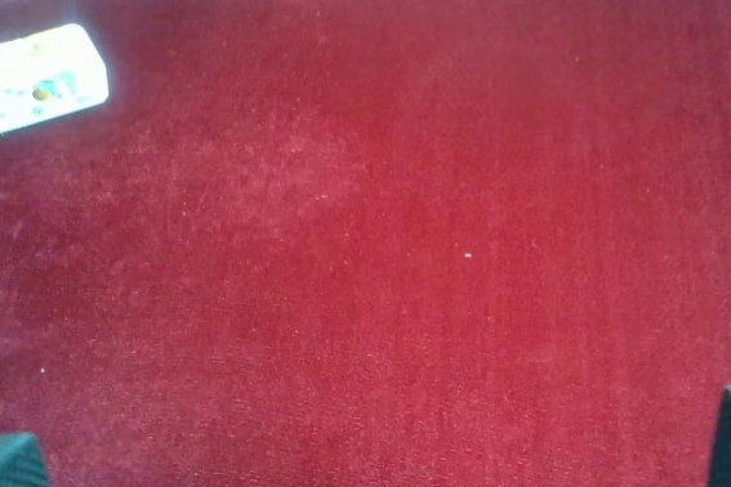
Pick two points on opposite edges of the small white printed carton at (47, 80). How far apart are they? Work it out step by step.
Actual size ~ 5.7 cm
Opposite edges: (34, 34), (58, 116)
Apparent size = sqrt((58 - 34)**2 + (116 - 34)**2) = 85 px
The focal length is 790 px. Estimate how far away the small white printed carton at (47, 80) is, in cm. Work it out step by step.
Distance = focal length * actual size / apparent size = 790 * 5.7 / 85 = 53.0 cm
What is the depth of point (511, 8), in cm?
55.8
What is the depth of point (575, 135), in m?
0.484
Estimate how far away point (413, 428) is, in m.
0.388
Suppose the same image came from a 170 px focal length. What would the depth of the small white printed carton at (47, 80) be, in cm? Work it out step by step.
Distance = focal length * actual size / apparent size = 170 * 5.7 / 85 = 11.4 cm
